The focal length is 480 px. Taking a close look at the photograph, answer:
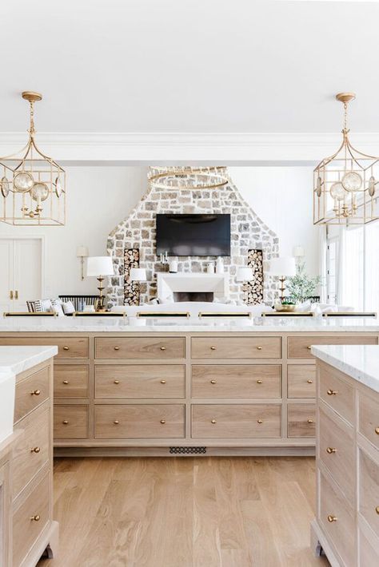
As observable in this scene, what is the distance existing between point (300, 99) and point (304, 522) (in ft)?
9.67

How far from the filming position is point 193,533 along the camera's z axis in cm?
231

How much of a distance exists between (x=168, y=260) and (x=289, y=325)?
24.8ft

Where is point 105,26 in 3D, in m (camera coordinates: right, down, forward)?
(-0.46, -1.43, 2.64)

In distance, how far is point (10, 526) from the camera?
60.5 inches

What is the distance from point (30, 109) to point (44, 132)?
0.81 meters

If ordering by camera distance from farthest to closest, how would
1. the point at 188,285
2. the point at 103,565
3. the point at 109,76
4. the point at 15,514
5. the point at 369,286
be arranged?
1. the point at 188,285
2. the point at 369,286
3. the point at 109,76
4. the point at 103,565
5. the point at 15,514

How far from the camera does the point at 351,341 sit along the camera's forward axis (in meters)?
3.31

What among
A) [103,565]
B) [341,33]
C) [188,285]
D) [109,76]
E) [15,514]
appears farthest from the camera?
[188,285]

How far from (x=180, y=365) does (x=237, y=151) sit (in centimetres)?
232

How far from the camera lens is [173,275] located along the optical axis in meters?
10.5

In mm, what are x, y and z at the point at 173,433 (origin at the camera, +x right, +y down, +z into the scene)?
(-109, 1043, 3318)

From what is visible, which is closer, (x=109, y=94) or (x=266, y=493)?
(x=266, y=493)

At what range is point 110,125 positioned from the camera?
14.2 ft

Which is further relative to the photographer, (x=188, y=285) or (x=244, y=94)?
(x=188, y=285)

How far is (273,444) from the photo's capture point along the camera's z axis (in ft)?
10.9

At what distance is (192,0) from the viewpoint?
2.40 metres

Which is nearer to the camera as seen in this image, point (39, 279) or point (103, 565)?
point (103, 565)

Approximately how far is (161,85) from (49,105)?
3.27 feet

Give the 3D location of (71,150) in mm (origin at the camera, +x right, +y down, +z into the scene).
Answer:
(-1145, -1293, 4629)

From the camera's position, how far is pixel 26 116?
4109 millimetres

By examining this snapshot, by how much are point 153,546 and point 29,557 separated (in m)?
0.61

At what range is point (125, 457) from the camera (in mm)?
3355
